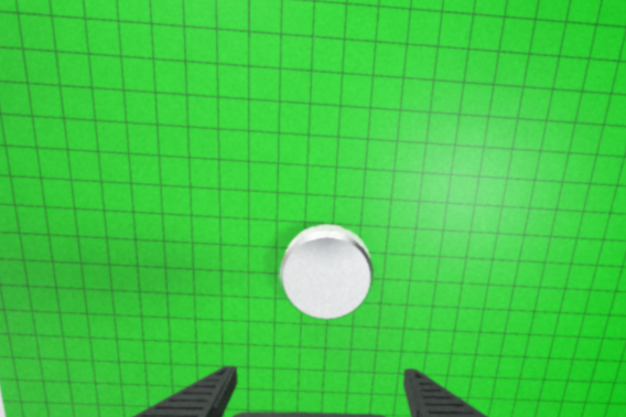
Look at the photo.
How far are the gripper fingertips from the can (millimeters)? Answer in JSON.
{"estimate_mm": 126}
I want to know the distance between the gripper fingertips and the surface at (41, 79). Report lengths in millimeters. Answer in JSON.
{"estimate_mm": 338}
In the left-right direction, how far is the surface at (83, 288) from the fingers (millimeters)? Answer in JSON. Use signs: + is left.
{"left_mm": 246}
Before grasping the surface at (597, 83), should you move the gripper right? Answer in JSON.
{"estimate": true}
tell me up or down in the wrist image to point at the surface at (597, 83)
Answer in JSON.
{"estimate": "up"}
